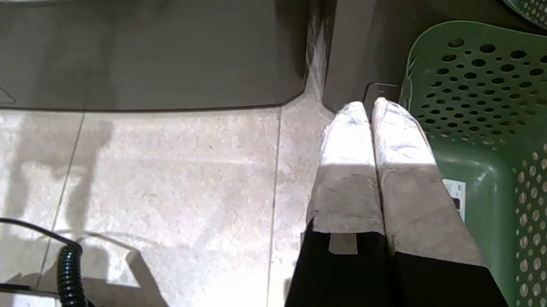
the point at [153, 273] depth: 72 cm.
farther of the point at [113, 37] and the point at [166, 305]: The point at [166, 305].
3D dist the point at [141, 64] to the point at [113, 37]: 7 cm.
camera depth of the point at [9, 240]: 75 cm.
